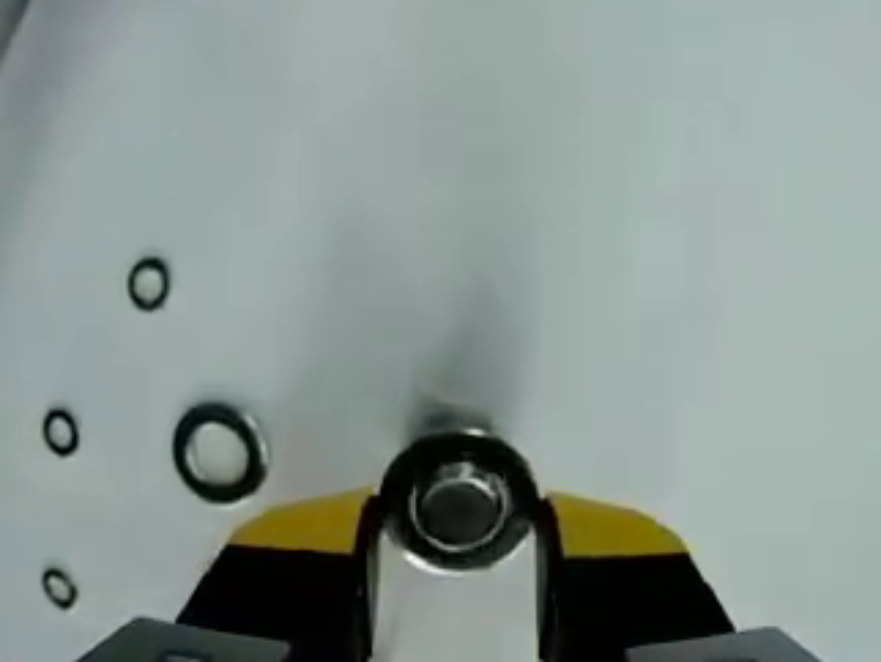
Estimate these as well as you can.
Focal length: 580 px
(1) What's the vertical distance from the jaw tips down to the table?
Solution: 5.1 cm
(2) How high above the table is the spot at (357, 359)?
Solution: 0.0 cm
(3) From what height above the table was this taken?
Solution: 18.4 cm
